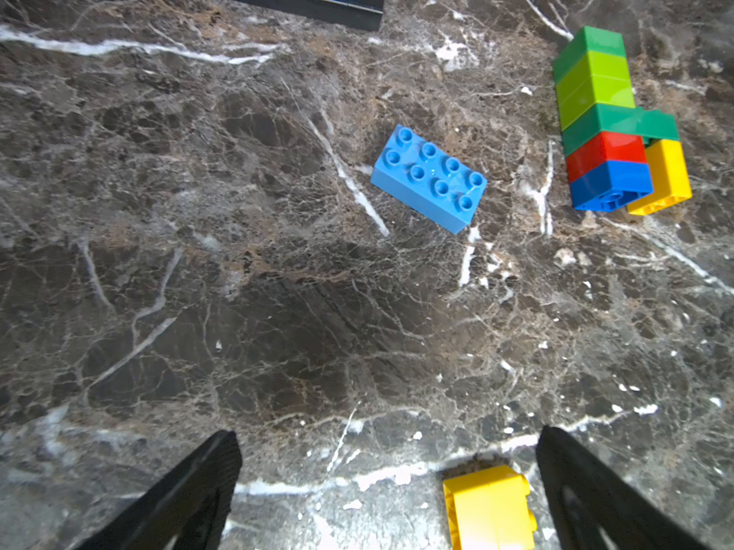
> Which direction, right or left, would the light blue brick located at (426, 178) need to go to end up on the other side of the yellow brick located at (664, 155) as seen by the camera?
[a] left [b] right
[b]
> After rotating the picture a whole turn, is the light blue brick located at (426, 178) on the left or right of the yellow brick located at (664, 155)?
[a] right [b] left
[b]
